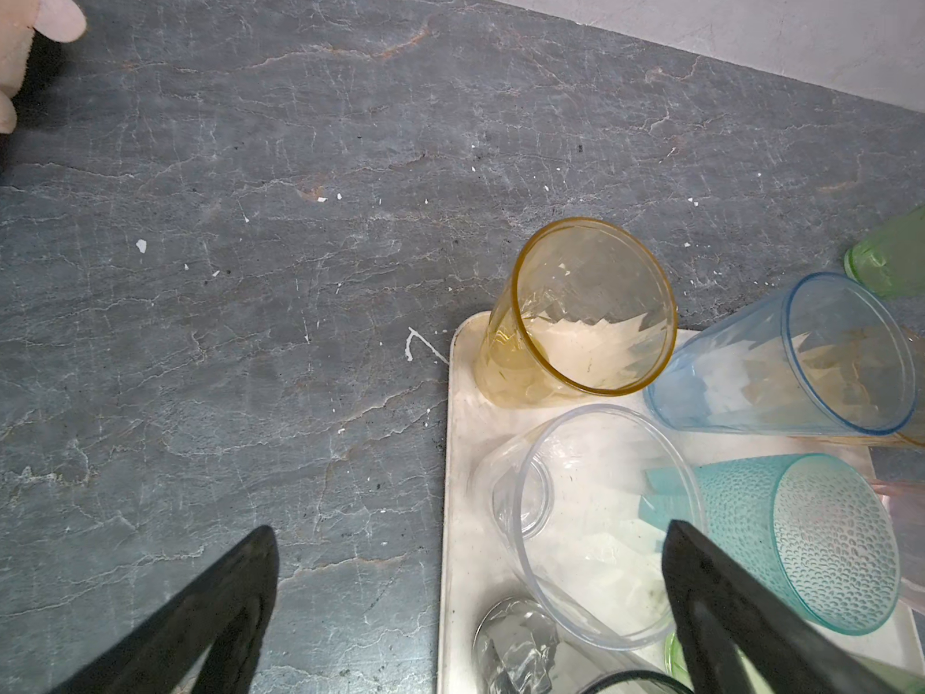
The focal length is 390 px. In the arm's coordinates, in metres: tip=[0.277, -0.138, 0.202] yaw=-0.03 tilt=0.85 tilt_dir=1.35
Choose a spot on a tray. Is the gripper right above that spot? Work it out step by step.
Tray: pixel (478, 579)
Where the gripper would land: (409, 511)
Offset right in the image ≈ 0.048 m
Offset up in the image ≈ -0.040 m
Image right, in the arm's axes = (cos(yaw), sin(yaw)) = (cos(-0.03), sin(-0.03)) = (1.000, -0.030)
Image up, in the arm's axes = (-sin(yaw), cos(yaw)) = (0.030, 1.000)
Move = offset right × image right + offset up × image up = 0.048 × (1.000, -0.030) + (-0.040) × (0.030, 1.000) = (0.047, -0.041) m
Goal = tip + move = (0.277, -0.138) + (0.047, -0.041) = (0.324, -0.179) m
Length of the move = √(0.047² + (-0.041)²) = 0.062 m
Lined up (within 0.02 m)? 0.062 ≥ 0.02, so no
